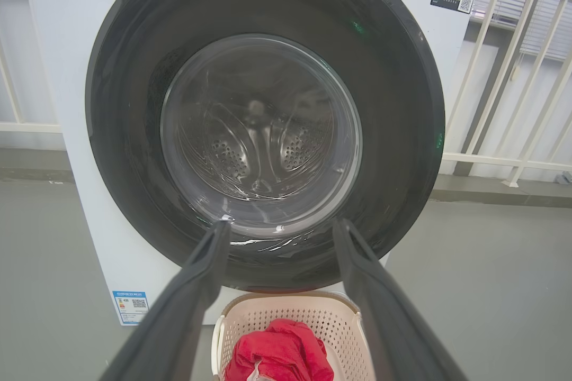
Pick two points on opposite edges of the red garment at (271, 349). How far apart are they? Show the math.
True size ≈ 18.6 cm
Edge pixels: (233, 349), (325, 349)
Size in the image = 325 - 233 = 92 px
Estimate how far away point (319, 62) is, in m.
0.371
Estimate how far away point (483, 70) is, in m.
1.409
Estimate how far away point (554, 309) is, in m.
0.811
